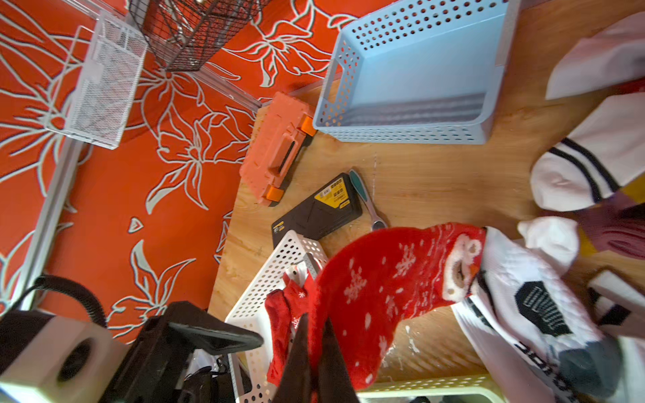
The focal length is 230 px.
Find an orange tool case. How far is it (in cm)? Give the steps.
Position in the image: (285, 132)
Endpoints: (254, 194), (301, 101)
Size in pixels = sqrt((301 - 254)^2 + (194 - 101)^2) = 104 px
Physical size: about 25.9 cm
Depth = focal length * physical size / size in pixels = 230 * 25.9 / 104 = 57.3 cm
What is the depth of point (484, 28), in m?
0.352
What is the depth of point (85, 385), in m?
0.143
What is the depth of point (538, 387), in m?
0.225
